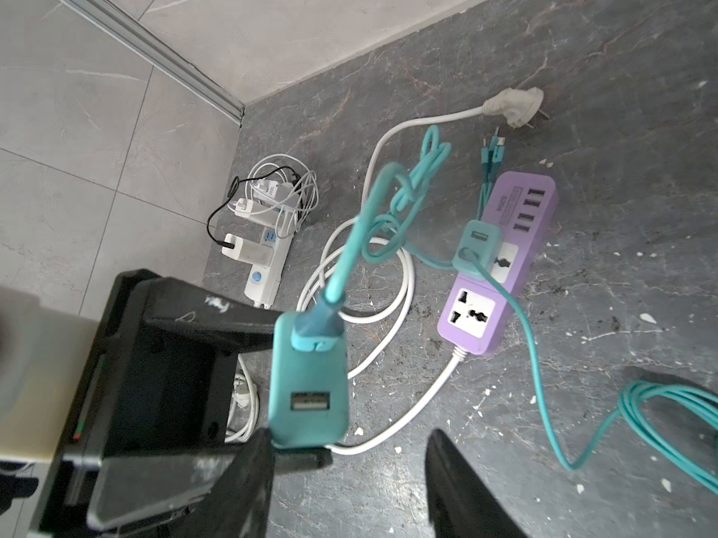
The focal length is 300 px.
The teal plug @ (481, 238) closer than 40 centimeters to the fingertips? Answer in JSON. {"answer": true}
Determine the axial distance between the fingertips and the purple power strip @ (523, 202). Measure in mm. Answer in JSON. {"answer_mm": 202}
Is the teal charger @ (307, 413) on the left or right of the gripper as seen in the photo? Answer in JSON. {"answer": "left"}
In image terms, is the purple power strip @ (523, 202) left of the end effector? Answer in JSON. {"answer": false}
